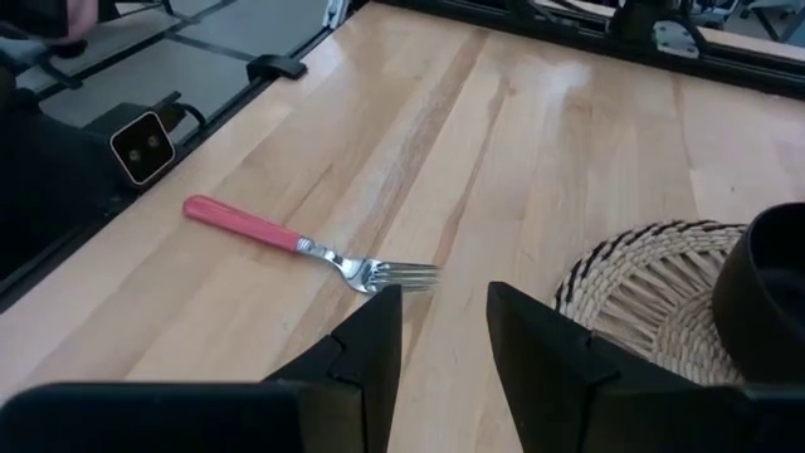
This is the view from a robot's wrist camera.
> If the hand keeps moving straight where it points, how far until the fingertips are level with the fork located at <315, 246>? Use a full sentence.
The fork located at <315, 246> lies ahead of the gripper tips, along the gripper axis, by 0.157 meters.
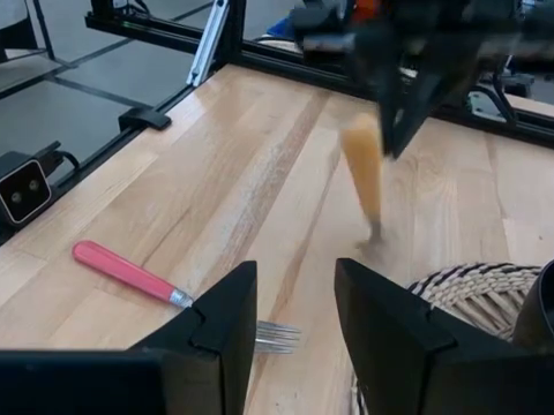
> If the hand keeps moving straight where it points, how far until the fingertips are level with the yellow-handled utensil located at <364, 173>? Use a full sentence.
The yellow-handled utensil located at <364, 173> lies ahead of the gripper tips, along the gripper axis, by 0.164 meters.
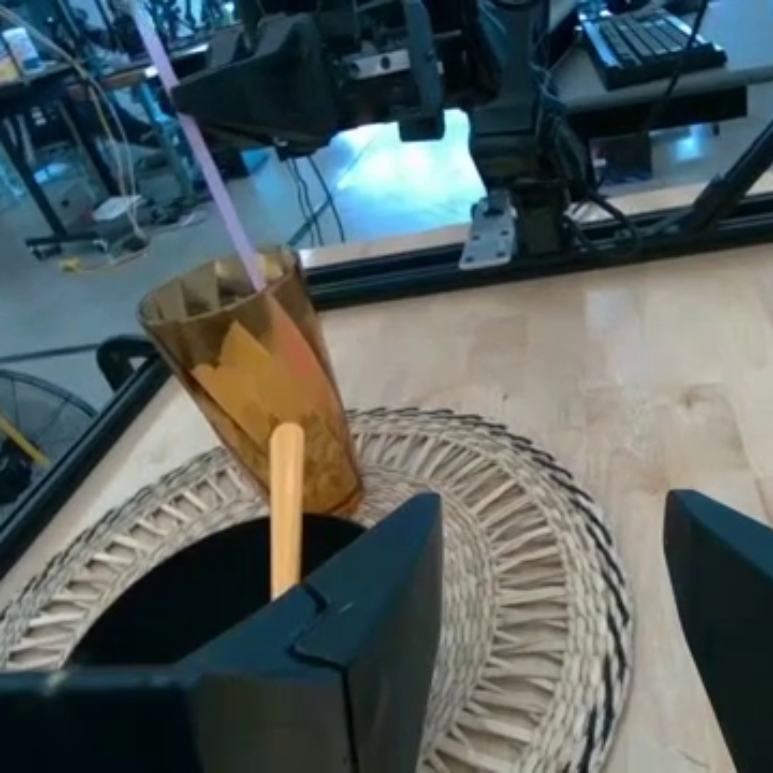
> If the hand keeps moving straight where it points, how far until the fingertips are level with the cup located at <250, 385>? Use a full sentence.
The cup located at <250, 385> lies ahead of the gripper tips, along the gripper axis, by 0.244 meters.
